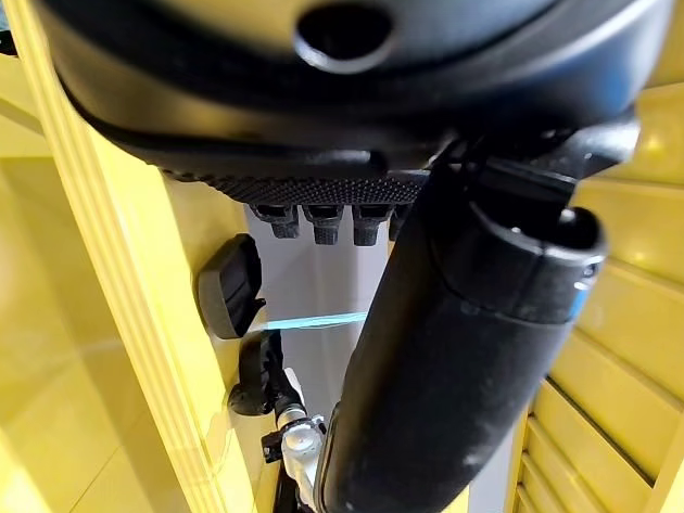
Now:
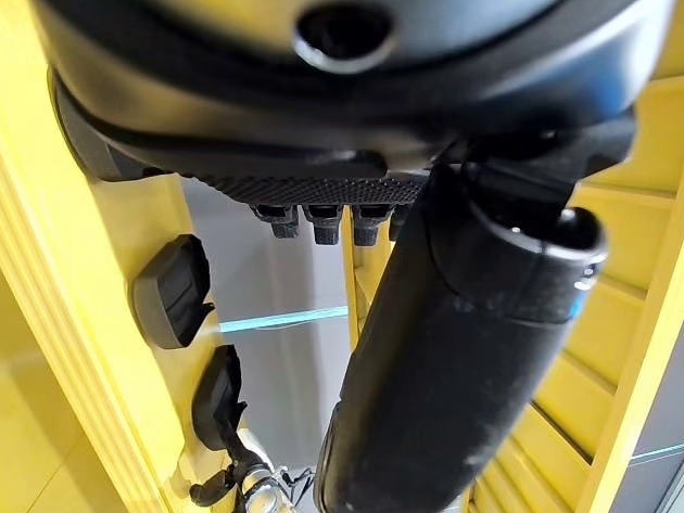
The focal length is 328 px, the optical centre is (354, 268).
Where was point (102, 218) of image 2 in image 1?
[175, 216]
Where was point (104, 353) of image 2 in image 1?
[172, 337]
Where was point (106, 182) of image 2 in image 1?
[179, 184]
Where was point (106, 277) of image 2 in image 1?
[177, 269]
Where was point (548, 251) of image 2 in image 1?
moved
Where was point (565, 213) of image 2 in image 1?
on the gripper
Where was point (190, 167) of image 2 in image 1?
on the gripper
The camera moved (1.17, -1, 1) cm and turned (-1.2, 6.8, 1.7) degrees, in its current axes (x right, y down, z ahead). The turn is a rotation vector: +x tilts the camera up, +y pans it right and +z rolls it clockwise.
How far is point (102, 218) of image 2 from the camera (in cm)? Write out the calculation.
In image 1: (175, 216)
Lens distortion: small
Without the rotation = (175, 216) rotated by (1.2, -6.8, -1.7) degrees = (118, 211)
Disparity in x = 118 - 102 = 16 px
Pixels from centre = 118 - 354 = -236 px
Depth = (focal length * move right - pixels from centre * move ahead) / disparity = (328 * 1.17 - (-236) * 1) / 16 = (383.76 - (-236)) / 16 = 619.76 / 16 = 38.7 cm
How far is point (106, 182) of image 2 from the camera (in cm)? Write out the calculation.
In image 1: (179, 184)
Lens distortion: small
Without the rotation = (179, 184) rotated by (1.2, -6.8, -1.7) degrees = (121, 176)
Disparity in x = 121 - 106 = 15 px
Pixels from centre = 121 - 354 = -233 px
Depth = (focal length * move right - pixels from centre * move ahead) / disparity = (328 * 1.17 - (-233) * 1) / 15 = (383.76 - (-233)) / 15 = 616.76 / 15 = 41.1 cm
